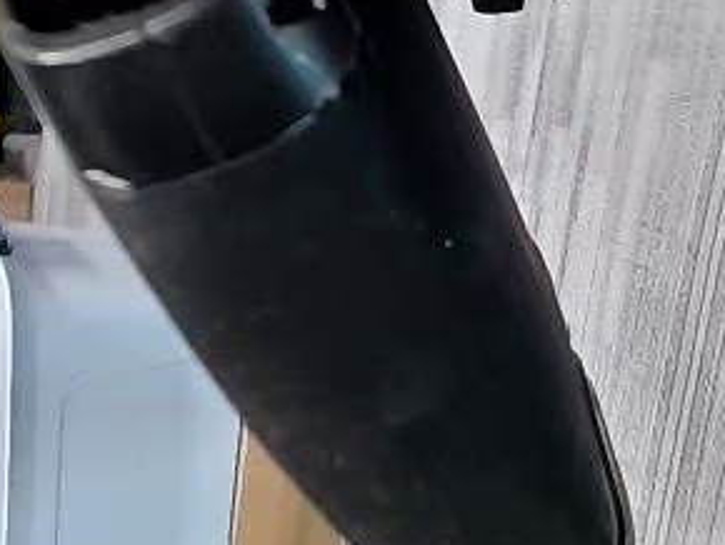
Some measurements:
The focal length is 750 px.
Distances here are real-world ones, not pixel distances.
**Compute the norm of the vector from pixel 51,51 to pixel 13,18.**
0.6 cm.

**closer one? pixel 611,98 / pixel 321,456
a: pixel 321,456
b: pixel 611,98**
a

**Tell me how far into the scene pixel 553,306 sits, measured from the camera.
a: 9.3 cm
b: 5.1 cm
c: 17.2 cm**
a

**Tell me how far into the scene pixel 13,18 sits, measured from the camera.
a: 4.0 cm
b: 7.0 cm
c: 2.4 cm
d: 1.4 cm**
b

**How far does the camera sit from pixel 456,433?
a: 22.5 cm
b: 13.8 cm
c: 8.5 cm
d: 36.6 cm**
c

